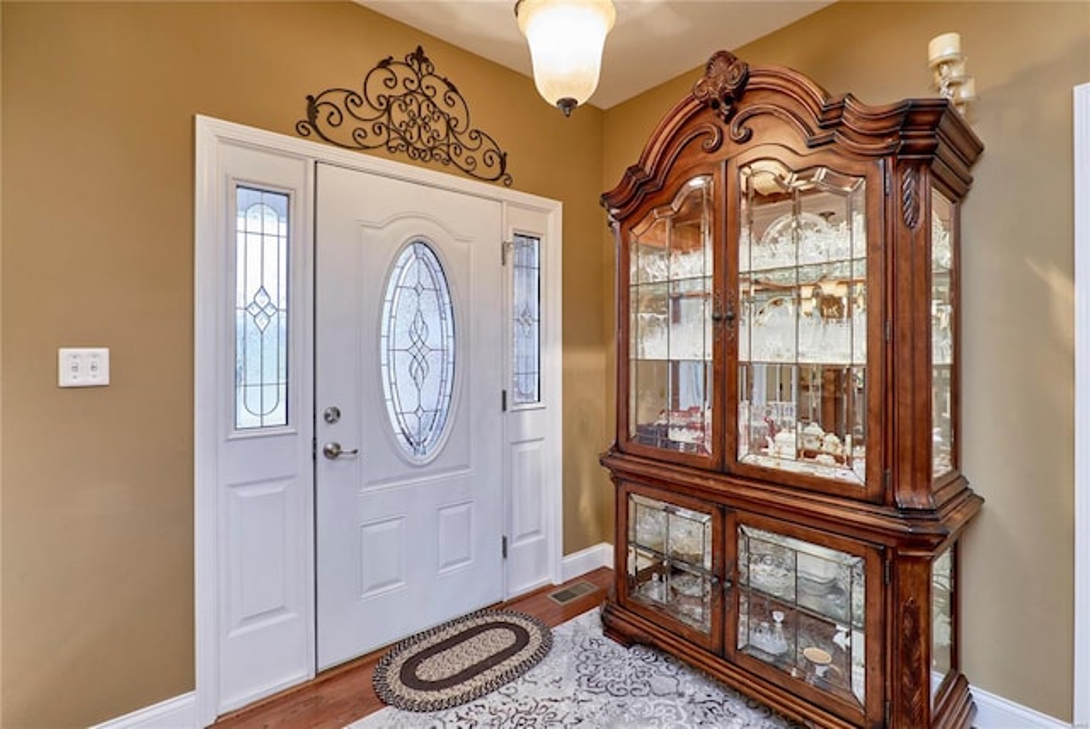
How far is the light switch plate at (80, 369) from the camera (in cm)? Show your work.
Endpoints: (57, 367), (109, 367)
Real size: about 16.5 cm
Apparent size = 109 - 57 = 52 px
Focal length: about 520 px
Distance from the camera = focal length * real size / apparent size = 520 * 16.5 / 52 = 165.0 cm
